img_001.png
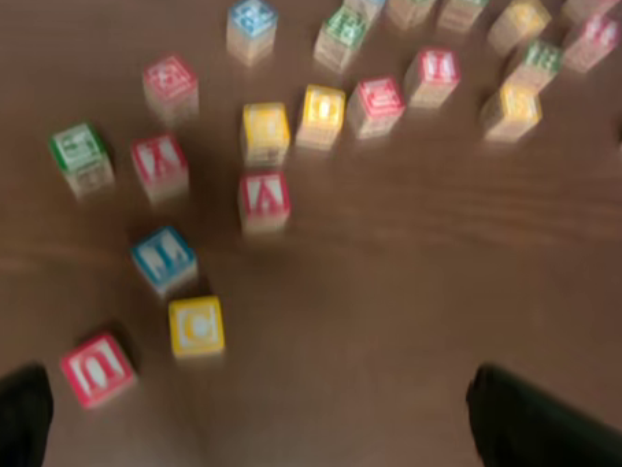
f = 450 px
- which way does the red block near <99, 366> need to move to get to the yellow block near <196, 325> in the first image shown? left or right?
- Right
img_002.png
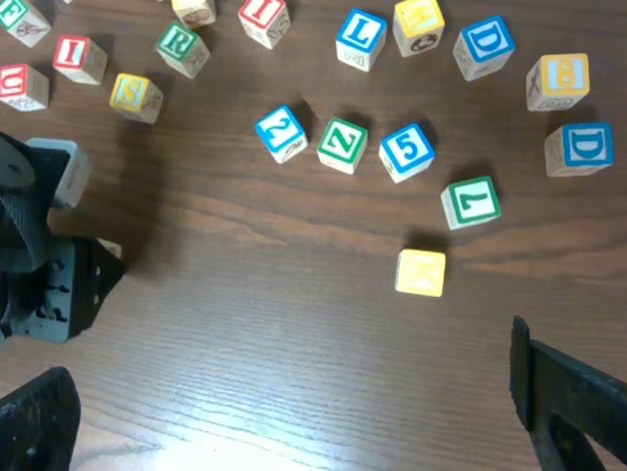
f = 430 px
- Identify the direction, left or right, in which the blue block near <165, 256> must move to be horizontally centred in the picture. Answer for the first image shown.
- Right
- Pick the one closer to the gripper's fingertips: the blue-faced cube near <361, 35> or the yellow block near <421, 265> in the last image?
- The yellow block
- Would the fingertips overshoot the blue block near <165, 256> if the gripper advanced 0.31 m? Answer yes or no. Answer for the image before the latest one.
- Yes
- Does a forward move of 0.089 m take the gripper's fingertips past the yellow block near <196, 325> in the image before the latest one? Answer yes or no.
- No
